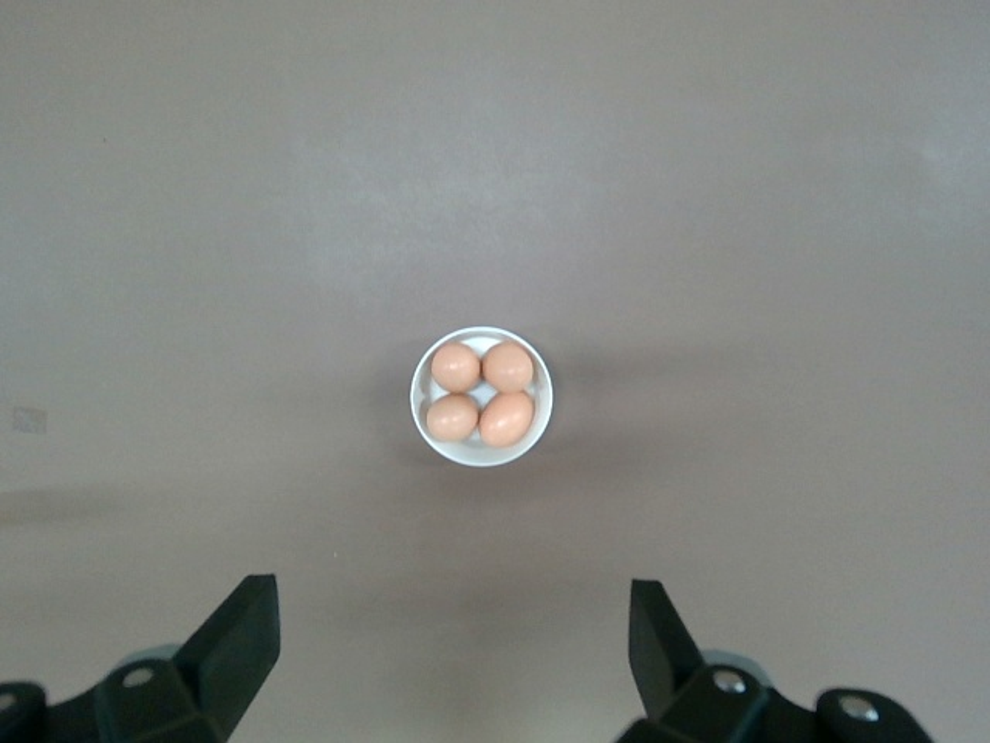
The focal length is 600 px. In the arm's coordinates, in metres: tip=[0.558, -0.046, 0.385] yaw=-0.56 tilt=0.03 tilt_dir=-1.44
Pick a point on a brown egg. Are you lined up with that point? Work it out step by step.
Brown egg: pixel (506, 418)
Where the gripper would land: (475, 384)
Gap right in the image: about 0.026 m
Gap up in the image: about -0.025 m
Image right, in the arm's axes = (cos(yaw), sin(yaw)) = (cos(-0.56), sin(-0.56)) = (0.847, -0.531)
Image up, in the arm's axes = (-sin(yaw), cos(yaw)) = (0.531, 0.847)
Move = gap right * image right + gap up * image up = 0.026 * (0.847, -0.531) + (-0.025) * (0.531, 0.847) = (0.009, -0.035) m
Target = tip + move = (0.558, -0.046) + (0.009, -0.035) = (0.567, -0.081) m
Length of the move = sqrt(0.009^2 + (-0.035)^2) = 0.036 m
Lined up (within 0.02 m)? 0.036 >= 0.02, so no
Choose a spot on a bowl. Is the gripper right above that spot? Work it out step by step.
Bowl: pixel (469, 452)
Where the gripper would land: (475, 384)
Gap right in the image: about -0.005 m
Gap up in the image: about -0.056 m
Image right, in the arm's axes = (cos(yaw), sin(yaw)) = (cos(-0.56), sin(-0.56)) = (0.847, -0.531)
Image up, in the arm's axes = (-sin(yaw), cos(yaw)) = (0.531, 0.847)
Move = gap right * image right + gap up * image up = -0.005 * (0.847, -0.531) + (-0.056) * (0.531, 0.847) = (-0.034, -0.045) m
Target = tip + move = (0.558, -0.046) + (-0.034, -0.045) = (0.524, -0.091) m
Length of the move = sqrt((-0.034)^2 + (-0.045)^2) = 0.056 m
Lined up (within 0.02 m)? 0.056 >= 0.02, so no
